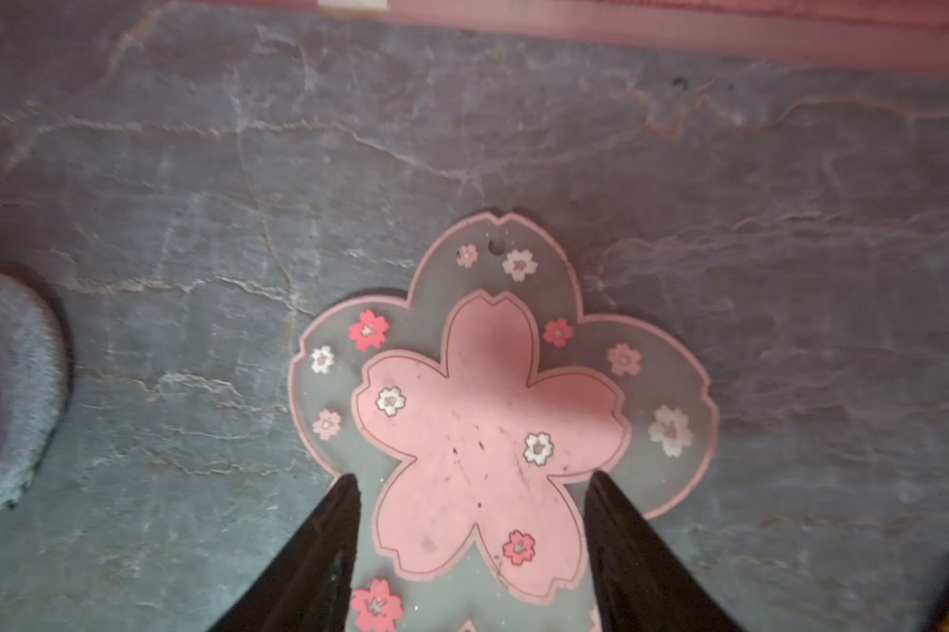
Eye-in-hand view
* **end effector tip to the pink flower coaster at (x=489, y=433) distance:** 4.6 centimetres
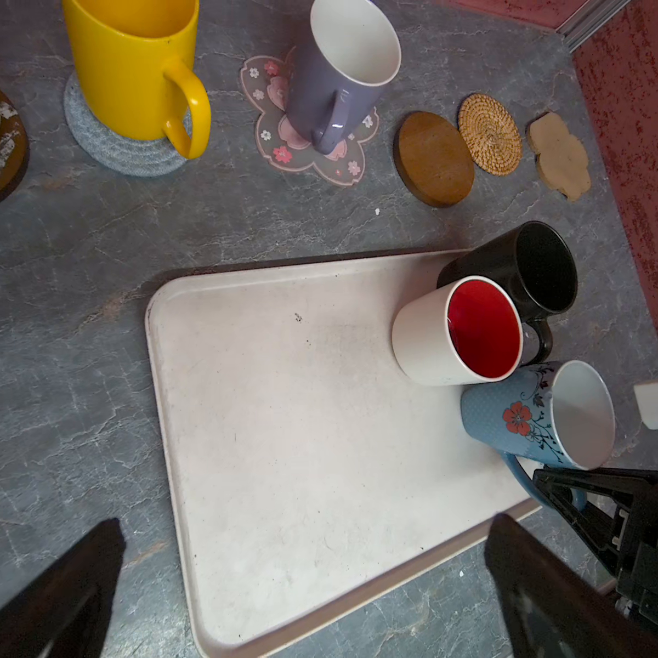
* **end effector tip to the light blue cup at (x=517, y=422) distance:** 28.5 centimetres
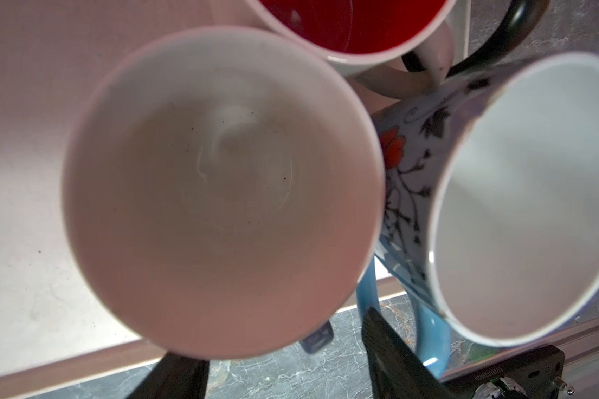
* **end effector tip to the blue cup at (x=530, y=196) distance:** 10.8 centimetres
